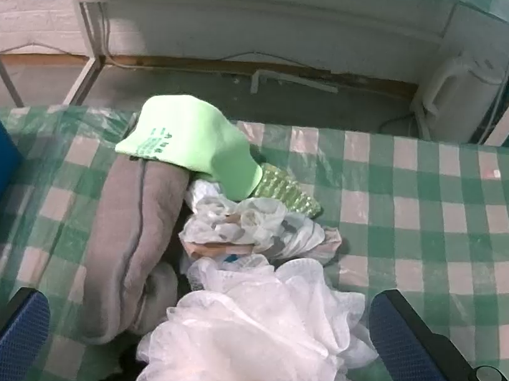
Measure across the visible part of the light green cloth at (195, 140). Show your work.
Real span ≈ 12.7 cm
Endpoints: (139, 117), (261, 168)
Span in the image = √((261 - 139)² + (168 - 117)²) = 132 px
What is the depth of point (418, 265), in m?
0.335
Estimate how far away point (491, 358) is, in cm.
26.9
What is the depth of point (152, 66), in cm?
102.7
